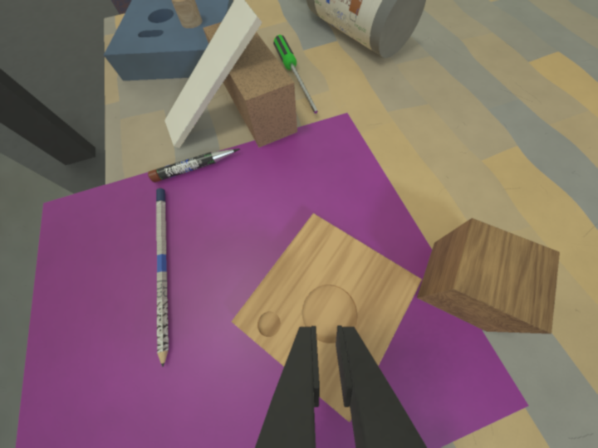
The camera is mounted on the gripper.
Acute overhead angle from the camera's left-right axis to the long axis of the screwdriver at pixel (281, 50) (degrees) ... 71
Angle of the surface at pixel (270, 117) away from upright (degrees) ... 0
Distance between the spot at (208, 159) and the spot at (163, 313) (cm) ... 13.9
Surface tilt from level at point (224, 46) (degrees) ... 37
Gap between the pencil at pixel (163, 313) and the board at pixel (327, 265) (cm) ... 4.9
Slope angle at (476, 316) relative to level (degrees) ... 90
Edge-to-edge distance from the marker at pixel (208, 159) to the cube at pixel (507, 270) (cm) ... 19.8
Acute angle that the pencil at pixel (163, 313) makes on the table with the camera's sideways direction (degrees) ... 76
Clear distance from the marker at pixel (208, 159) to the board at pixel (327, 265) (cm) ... 10.4
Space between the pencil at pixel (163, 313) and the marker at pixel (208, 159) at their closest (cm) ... 1.0
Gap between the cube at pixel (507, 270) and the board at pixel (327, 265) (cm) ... 0.4
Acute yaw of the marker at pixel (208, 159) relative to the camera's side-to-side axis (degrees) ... 21
